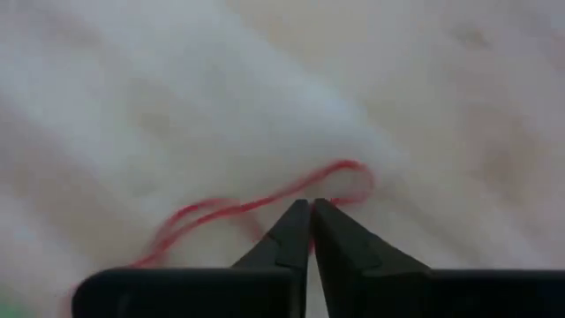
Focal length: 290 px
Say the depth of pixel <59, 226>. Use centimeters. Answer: 13.3 cm
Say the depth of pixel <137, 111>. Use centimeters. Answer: 12.7 cm
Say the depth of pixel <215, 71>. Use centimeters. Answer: 12.2 cm
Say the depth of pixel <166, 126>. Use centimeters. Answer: 12.5 cm
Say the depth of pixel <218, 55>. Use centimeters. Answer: 12.1 cm
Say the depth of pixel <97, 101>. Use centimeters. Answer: 12.9 cm
